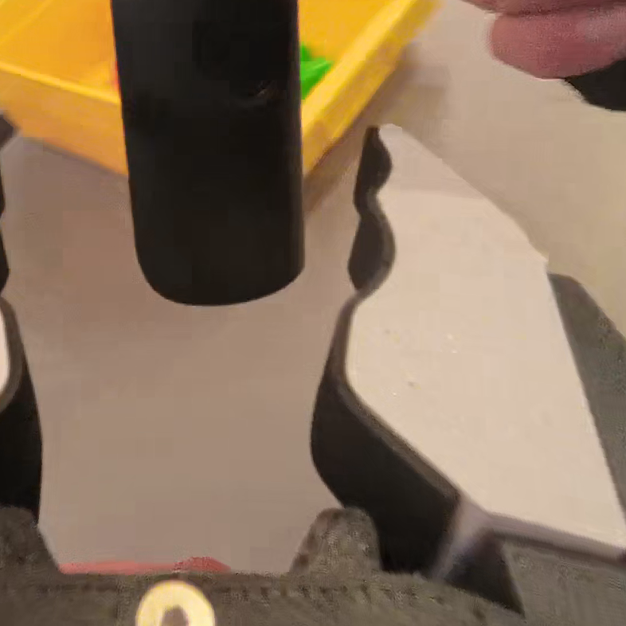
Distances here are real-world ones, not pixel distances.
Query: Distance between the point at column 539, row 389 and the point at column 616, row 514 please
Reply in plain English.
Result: The distance is about 14mm.
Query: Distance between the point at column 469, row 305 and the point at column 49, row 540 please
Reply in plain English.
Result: The distance is about 287mm.
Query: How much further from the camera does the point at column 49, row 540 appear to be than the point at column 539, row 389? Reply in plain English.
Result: 231mm farther.
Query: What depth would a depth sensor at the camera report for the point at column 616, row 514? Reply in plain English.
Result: Around 72mm.
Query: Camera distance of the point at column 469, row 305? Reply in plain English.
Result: The camera is 90mm from the point at column 469, row 305.
